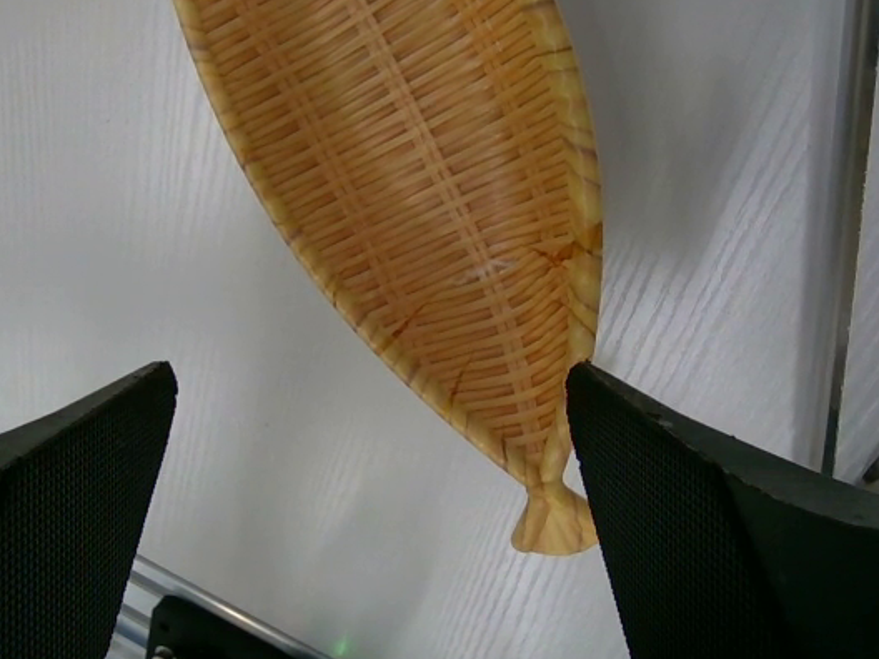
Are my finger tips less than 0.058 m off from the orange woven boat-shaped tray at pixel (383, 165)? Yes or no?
No.
